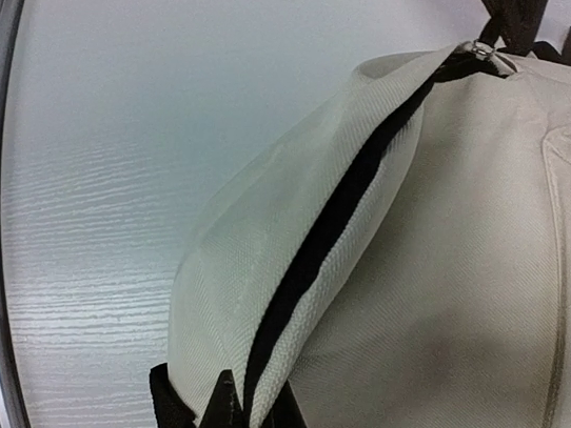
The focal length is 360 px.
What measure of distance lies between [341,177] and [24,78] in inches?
9.39

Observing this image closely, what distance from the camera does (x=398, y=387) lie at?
0.168 m

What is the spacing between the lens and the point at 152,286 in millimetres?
194

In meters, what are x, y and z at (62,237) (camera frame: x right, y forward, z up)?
(-0.133, 0.189, -0.015)

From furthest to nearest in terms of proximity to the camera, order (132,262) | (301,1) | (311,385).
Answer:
(301,1) > (132,262) > (311,385)

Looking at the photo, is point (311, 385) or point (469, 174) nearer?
point (311, 385)

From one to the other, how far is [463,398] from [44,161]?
0.283 m

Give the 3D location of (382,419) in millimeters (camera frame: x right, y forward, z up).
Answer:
(52, 164, -106)

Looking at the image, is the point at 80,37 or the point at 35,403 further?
the point at 80,37

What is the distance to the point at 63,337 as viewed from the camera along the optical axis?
0.591ft

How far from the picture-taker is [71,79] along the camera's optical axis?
0.203 m

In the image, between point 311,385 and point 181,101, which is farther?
point 181,101

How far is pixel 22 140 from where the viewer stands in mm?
192

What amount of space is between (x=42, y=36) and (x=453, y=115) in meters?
0.293

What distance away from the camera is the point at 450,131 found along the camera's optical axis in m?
0.202

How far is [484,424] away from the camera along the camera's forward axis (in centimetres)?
15.9

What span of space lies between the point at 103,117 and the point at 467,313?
0.243 metres

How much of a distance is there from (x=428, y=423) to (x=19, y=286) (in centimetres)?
24.9

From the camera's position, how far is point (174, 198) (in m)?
0.203

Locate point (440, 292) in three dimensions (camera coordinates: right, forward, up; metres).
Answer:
(0.083, 0.180, -0.042)

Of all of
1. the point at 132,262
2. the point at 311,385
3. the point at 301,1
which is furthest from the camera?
the point at 301,1

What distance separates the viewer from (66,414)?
17.2 centimetres

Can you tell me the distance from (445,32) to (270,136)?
179 mm
